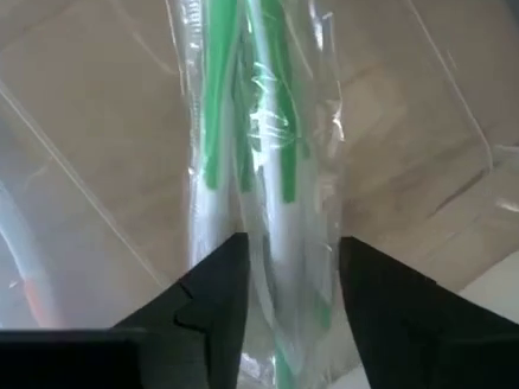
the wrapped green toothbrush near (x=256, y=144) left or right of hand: Left
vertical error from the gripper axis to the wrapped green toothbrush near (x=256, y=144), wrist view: Up: 28 mm
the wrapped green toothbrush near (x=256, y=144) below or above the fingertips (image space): Above
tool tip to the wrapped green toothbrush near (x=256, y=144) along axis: 13 mm
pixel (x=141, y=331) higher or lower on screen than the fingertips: Lower
